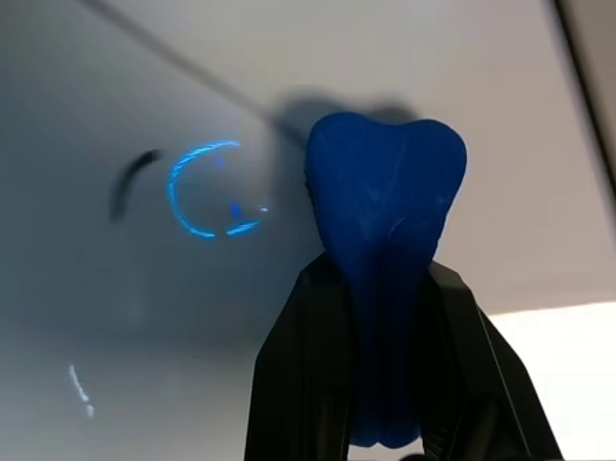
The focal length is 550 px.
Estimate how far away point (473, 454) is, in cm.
9.0
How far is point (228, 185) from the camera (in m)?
0.148
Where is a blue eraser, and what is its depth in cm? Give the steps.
Pixel: (387, 225)
Edges: (357, 445), (389, 124)
Size in pixels = √((389 - 357)² + (445 - 124)²) = 323 px
True size ≈ 7.3 cm
Distance = focal length × true size / size in pixels = 550 × 7.3 / 323 = 12.4 cm
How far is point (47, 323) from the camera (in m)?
0.140
